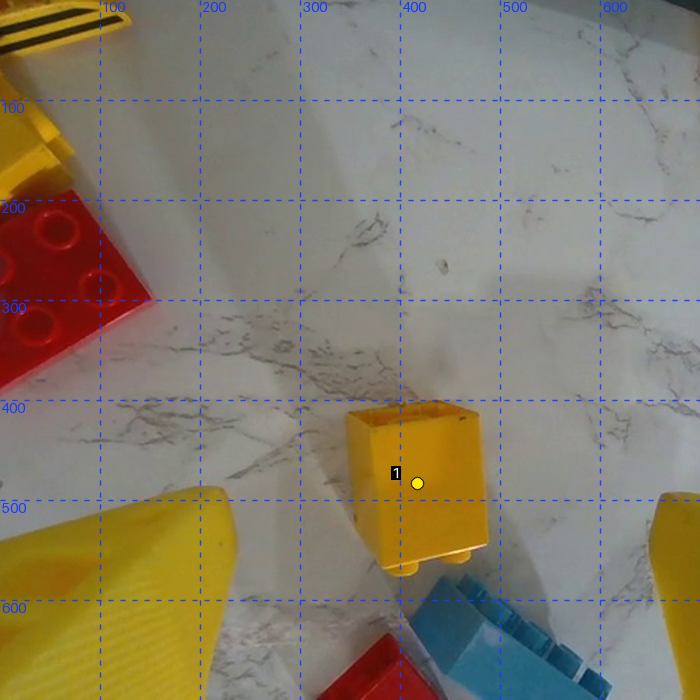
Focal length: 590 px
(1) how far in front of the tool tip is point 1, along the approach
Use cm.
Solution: 5.0 centimeters.
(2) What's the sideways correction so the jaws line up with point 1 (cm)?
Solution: Left by 0.7 centimeters.
